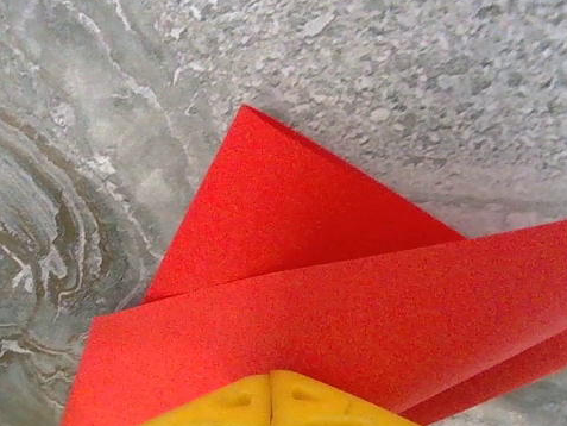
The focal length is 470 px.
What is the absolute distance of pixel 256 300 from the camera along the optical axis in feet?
0.299

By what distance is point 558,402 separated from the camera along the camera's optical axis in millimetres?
89

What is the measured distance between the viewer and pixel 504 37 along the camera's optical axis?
3.13 inches

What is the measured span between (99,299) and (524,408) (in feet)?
0.323

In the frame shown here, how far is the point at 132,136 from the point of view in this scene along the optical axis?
10.4 cm

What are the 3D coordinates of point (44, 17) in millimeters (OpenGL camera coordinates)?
(-55, 45, -104)

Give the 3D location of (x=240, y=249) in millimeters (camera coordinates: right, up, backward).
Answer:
(-9, -7, -95)

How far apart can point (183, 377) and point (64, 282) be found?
0.042m

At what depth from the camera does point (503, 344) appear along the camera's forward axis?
0.234 ft

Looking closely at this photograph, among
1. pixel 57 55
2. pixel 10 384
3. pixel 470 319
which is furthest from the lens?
pixel 10 384

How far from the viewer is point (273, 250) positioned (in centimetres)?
9.3

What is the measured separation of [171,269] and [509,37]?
79 millimetres

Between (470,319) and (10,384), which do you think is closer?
(470,319)

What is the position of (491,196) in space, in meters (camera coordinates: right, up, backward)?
(0.037, 0.003, -0.085)

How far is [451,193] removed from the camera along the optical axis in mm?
87

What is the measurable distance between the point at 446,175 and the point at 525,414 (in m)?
0.050

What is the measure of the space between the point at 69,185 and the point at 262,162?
5.3 centimetres

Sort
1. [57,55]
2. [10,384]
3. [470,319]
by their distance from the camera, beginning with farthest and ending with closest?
[10,384], [57,55], [470,319]

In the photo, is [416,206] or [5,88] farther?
[5,88]

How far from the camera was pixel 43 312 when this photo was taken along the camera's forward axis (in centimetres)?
12.3

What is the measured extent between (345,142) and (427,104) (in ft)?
0.053

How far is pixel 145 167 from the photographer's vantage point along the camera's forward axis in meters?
0.104

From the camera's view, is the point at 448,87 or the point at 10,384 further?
the point at 10,384
